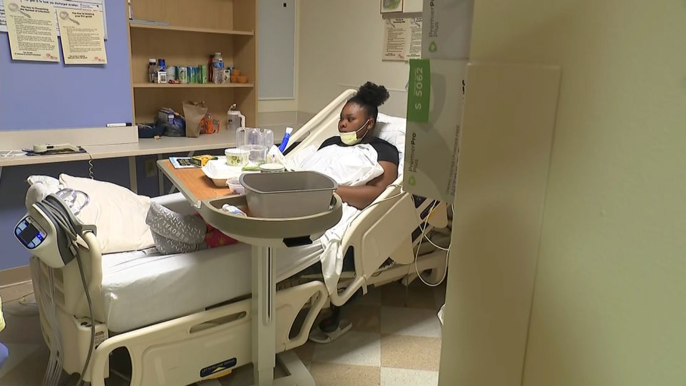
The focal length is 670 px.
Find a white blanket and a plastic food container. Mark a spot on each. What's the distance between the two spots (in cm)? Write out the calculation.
White blanket: pixel (345, 175), depth ≈ 312.0 cm
Plastic food container: pixel (287, 193), depth ≈ 230.5 cm
Offset in the image plane ≈ 22.0 cm
Depth offset = 312.0 - 230.5 = 81.5 cm
Total distance = sqrt(offset in the image plane^2 + depth offset^2) = sqrt(22.0^2 + 81.5^2) = 84.4 cm
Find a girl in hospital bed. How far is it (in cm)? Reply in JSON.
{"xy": [331, 160], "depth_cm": 323.6}
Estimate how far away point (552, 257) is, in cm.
121.9
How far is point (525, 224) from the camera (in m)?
1.235
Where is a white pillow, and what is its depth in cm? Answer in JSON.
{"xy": [114, 214], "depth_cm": 271.0}
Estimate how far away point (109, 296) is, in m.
2.361
